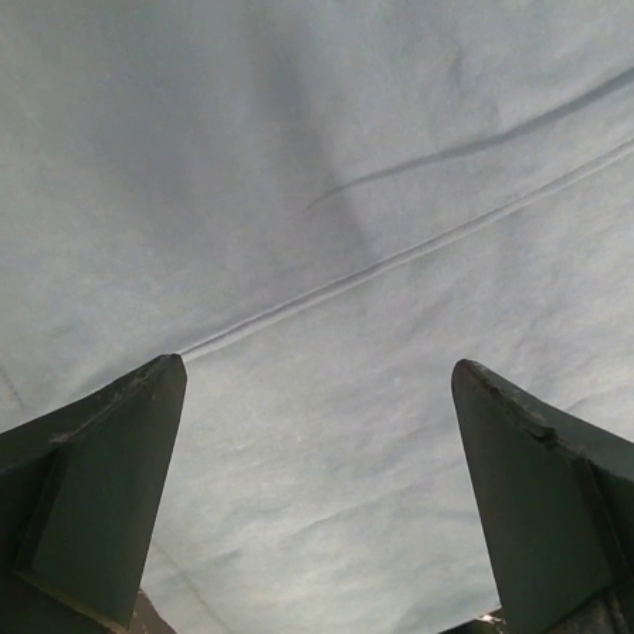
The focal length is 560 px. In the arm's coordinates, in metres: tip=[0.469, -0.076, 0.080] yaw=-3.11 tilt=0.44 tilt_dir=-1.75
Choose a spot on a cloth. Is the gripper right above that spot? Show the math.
Cloth: at (332, 176)
Spot straight below the gripper: (302, 277)
Gap right in the picture: about 0.010 m
Gap up in the picture: about 0.039 m
Picture right, in the arm's axes = (cos(yaw), sin(yaw)) = (cos(-3.11), sin(-3.11)) = (-1.000, -0.032)
Picture up, in the arm's axes = (-sin(yaw), cos(yaw)) = (0.032, -1.000)
Move = gap right * picture right + gap up * picture up = 0.010 * (-1.000, -0.032) + 0.039 * (0.032, -1.000) = (-0.009, -0.039) m
Goal = tip + move = (0.469, -0.076) + (-0.009, -0.039) = (0.460, -0.115) m
Distance to move = sqrt((-0.009)^2 + (-0.039)^2) = 0.040 m
Lined up (within 0.02 m)? 0.040 >= 0.02, so no
